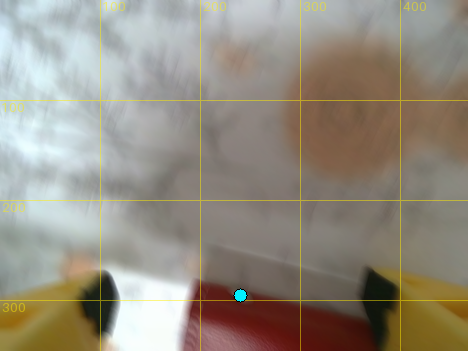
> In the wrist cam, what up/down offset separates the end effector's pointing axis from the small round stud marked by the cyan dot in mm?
10 millimetres down
